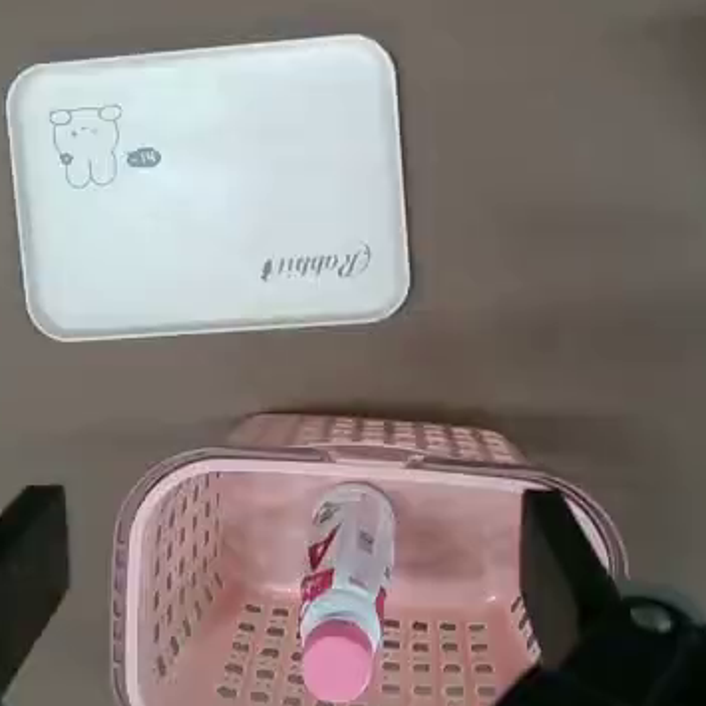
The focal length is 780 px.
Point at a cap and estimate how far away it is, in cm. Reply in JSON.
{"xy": [339, 655], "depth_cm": 41.9}
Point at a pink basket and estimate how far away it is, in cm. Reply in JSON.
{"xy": [209, 531], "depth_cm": 59.2}
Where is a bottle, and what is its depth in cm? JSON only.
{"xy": [351, 528], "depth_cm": 52.7}
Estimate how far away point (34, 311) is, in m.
0.630
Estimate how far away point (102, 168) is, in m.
0.618
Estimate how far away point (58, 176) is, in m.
0.621
